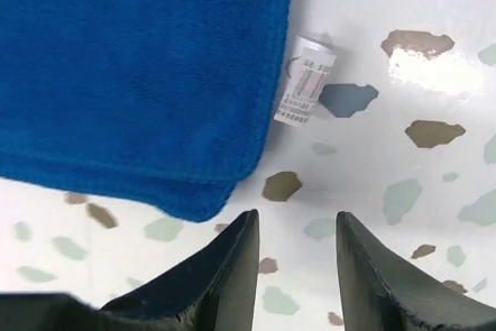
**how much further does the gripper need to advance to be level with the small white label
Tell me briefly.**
About 2.9 centimeters along the axis.

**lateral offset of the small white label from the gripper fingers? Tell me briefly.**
0.3 centimeters right to line up with the small white label.

